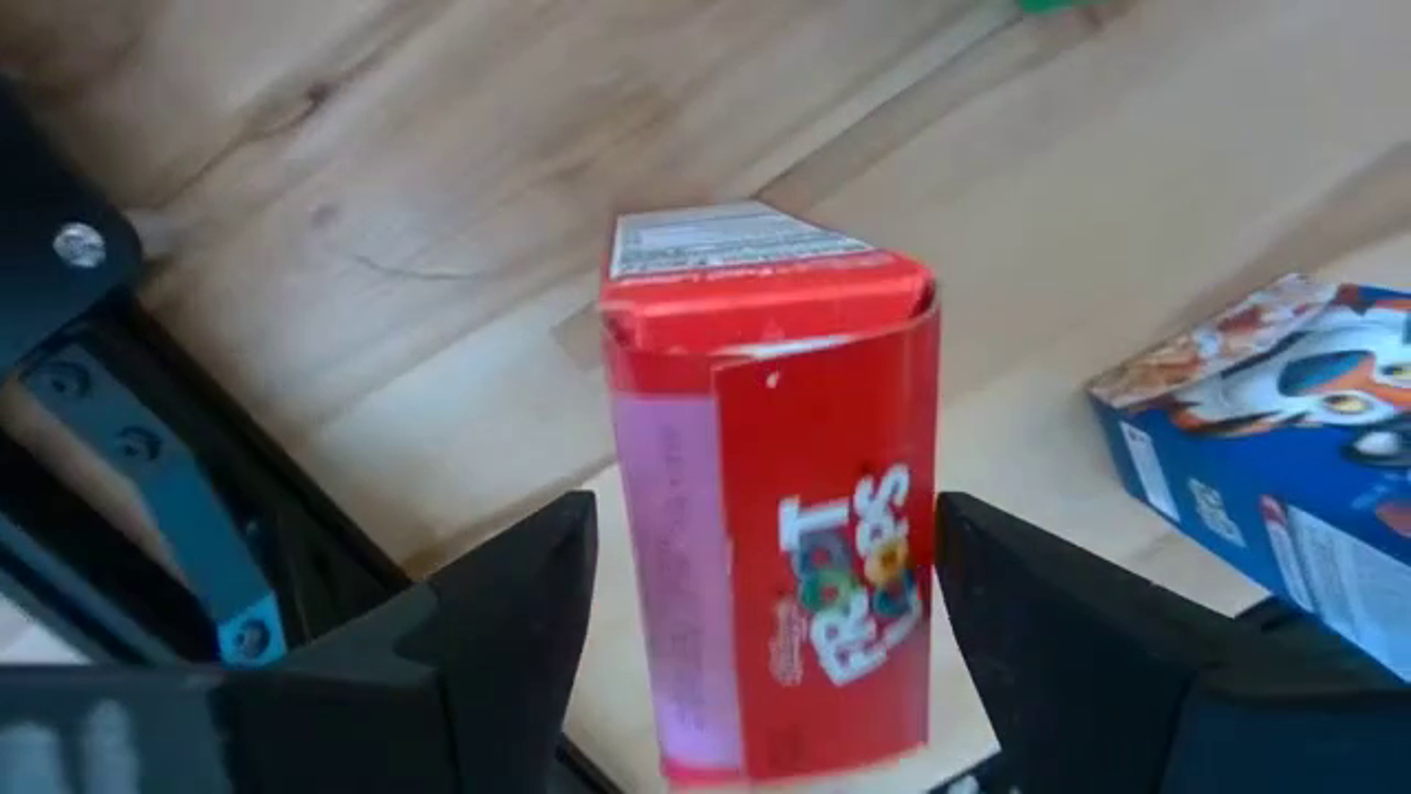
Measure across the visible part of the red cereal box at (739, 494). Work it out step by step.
True span ~ 3.8 cm
Opposite edges: (630, 504), (934, 479)
Apparent span = sqrt((934 - 630)**2 + (504 - 479)**2) = 305 px
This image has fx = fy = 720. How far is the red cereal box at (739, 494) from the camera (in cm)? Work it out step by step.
Distance from the camera = focal length * true span / apparent span = 720 * 3.8 / 305 = 9.0 cm
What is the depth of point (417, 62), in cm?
17.0
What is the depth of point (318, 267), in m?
0.184
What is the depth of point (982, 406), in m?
0.221
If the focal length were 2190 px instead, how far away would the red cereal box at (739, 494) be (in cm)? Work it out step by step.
Distance from the camera = focal length * true span / apparent span = 2190 * 3.8 / 305 = 27.3 cm
